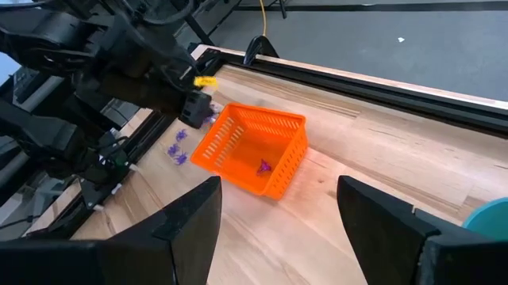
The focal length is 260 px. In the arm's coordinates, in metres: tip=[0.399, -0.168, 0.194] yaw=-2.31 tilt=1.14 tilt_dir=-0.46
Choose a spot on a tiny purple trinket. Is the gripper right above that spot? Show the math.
Tiny purple trinket: pixel (265, 167)
Spot straight below the gripper: (375, 280)
Offset right in the image ≈ -0.108 m
Offset up in the image ≈ 0.159 m
Image right, in the arm's axes = (cos(yaw), sin(yaw)) = (cos(-2.31), sin(-2.31)) = (-0.674, -0.739)
Image up, in the arm's axes = (-sin(yaw), cos(yaw)) = (0.739, -0.674)
Move = offset right × image right + offset up × image up = -0.108 × (-0.674, -0.739) + 0.159 × (0.739, -0.674) = (0.190, -0.027) m
Target = tip + move = (0.399, -0.168) + (0.190, -0.027) = (0.589, -0.195) m
Length of the move = √(0.190² + (-0.027)²) = 0.192 m
Lined up (within 0.02 m)? 0.192 ≥ 0.02, so no
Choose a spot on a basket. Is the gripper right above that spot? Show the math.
Basket: pixel (255, 134)
Spot straight below the gripper: (375, 280)
Offset right in the image ≈ -0.124 m
Offset up in the image ≈ 0.227 m
Image right, in the arm's axes = (cos(yaw), sin(yaw)) = (cos(-2.31), sin(-2.31)) = (-0.674, -0.739)
Image up, in the arm's axes = (-sin(yaw), cos(yaw)) = (0.739, -0.674)
Move = offset right × image right + offset up × image up = -0.124 × (-0.674, -0.739) + 0.227 × (0.739, -0.674) = (0.251, -0.061) m
Target = tip + move = (0.399, -0.168) + (0.251, -0.061) = (0.650, -0.229) m
Length of the move = √(0.251² + (-0.061)²) = 0.258 m
Lined up (within 0.02 m)? 0.258 ≥ 0.02, so no
